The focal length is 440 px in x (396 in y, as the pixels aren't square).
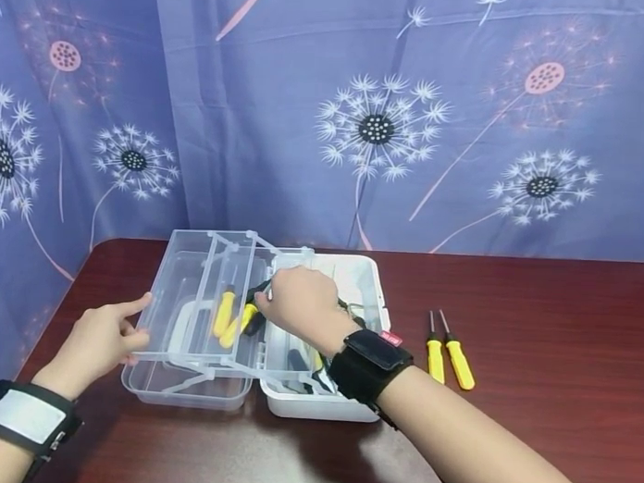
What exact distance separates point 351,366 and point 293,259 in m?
0.285

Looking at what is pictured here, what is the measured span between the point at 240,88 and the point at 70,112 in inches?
9.95

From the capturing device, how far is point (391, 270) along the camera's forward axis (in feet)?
2.625

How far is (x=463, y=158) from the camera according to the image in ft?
2.223

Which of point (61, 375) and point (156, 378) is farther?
point (156, 378)

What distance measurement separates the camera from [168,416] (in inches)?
20.52

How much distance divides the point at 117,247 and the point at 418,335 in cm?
53.0

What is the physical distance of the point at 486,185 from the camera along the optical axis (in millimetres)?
712

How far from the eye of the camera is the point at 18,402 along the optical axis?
1.129 feet

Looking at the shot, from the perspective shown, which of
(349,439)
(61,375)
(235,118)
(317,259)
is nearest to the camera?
(61,375)

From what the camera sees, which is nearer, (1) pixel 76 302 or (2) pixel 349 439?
(2) pixel 349 439

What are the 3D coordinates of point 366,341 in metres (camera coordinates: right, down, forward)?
(0.040, 0.101, 0.410)

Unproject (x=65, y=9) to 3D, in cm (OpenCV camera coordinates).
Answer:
(-31.1, -31.6, 50.5)

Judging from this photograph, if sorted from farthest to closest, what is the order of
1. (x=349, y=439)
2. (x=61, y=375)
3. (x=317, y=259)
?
(x=317, y=259), (x=349, y=439), (x=61, y=375)

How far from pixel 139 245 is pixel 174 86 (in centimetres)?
35.1

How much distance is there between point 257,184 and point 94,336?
372mm

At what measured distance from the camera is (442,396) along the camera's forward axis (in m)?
0.374

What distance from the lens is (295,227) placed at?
0.768m

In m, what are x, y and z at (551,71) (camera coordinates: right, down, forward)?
(0.275, -0.230, 0.597)

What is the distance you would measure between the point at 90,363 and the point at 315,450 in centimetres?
28.0

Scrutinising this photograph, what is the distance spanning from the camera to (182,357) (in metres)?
0.482

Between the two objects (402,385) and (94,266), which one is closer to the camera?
(402,385)

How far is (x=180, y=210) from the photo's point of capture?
2.391 feet
